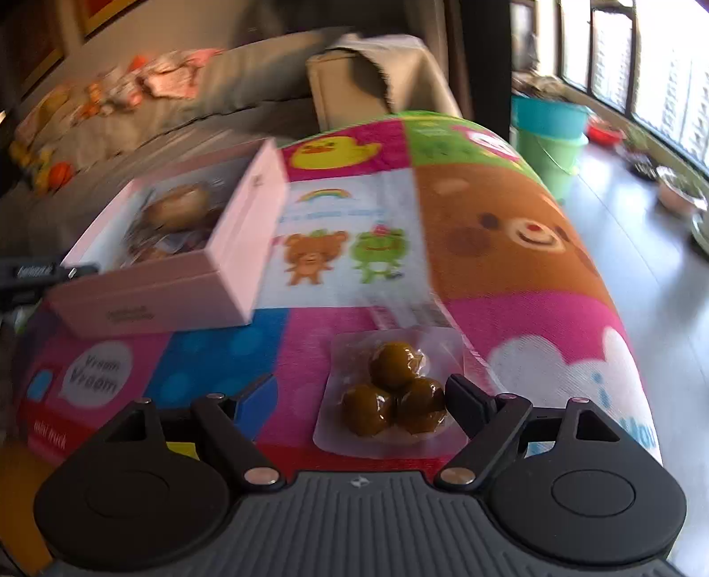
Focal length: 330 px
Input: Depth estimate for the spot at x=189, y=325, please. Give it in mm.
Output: I'd estimate 224 mm.
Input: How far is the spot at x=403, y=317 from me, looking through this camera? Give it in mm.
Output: Estimated at 210 mm.
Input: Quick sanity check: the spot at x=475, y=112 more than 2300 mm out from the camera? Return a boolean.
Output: False
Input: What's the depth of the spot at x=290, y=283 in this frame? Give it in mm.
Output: The depth is 253 mm.
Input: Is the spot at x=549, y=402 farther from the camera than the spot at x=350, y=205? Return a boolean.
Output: False
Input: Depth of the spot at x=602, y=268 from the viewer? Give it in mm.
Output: Maybe 944 mm.
